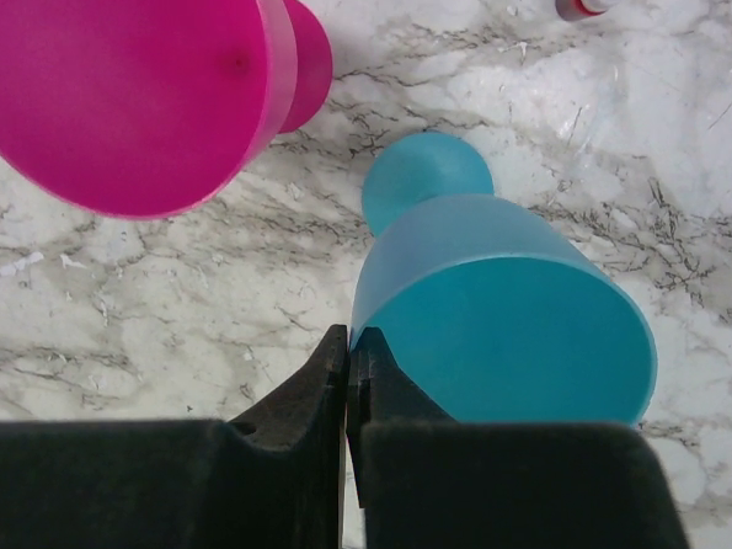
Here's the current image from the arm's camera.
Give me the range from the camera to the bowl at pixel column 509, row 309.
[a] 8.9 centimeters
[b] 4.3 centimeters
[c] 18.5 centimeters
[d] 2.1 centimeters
c
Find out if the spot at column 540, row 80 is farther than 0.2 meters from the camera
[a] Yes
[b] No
a
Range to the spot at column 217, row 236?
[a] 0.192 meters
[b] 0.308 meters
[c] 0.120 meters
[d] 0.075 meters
b
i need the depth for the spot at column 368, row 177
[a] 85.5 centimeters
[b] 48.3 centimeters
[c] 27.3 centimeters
c
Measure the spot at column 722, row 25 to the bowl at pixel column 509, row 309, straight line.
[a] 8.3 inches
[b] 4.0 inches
a
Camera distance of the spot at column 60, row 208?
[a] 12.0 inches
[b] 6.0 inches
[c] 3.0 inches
a
